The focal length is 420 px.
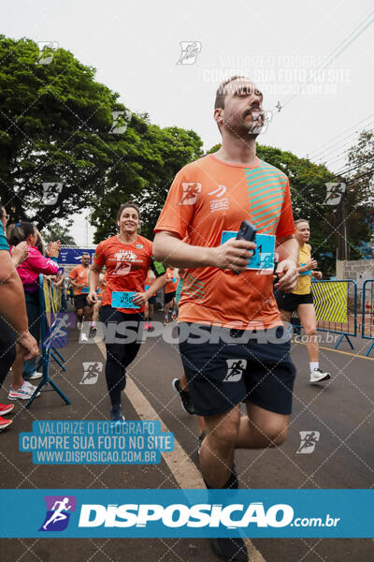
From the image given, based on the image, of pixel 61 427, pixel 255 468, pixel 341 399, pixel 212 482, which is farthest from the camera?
pixel 341 399

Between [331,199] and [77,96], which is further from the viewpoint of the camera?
[331,199]

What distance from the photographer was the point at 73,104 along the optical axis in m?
18.3

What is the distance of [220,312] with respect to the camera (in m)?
2.02

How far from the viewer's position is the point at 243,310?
6.69 feet

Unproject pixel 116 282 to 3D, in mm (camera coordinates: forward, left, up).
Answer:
(3889, 647, -13)

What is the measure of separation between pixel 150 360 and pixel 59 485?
15.3 ft

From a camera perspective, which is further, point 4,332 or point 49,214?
point 49,214

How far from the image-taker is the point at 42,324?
418 cm

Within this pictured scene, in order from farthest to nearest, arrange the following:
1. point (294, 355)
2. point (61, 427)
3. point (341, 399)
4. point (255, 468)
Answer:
point (294, 355)
point (341, 399)
point (61, 427)
point (255, 468)

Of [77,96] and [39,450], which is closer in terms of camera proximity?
[39,450]

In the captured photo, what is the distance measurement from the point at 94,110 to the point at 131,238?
17.1m

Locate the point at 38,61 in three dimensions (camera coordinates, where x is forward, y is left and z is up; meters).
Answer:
(17.14, 5.99, 8.86)

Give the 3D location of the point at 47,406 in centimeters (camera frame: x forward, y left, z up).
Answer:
(449, 148, -133)

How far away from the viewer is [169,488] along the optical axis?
8.52ft

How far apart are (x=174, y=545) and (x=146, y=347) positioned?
22.9ft

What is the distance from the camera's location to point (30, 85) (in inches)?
657

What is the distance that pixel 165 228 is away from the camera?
2004 mm

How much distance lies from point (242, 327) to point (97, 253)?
2448mm

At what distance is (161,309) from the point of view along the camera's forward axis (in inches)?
896

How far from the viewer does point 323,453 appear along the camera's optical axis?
3180mm

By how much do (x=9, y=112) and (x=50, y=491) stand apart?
17.4 meters

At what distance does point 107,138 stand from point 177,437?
62.0 feet
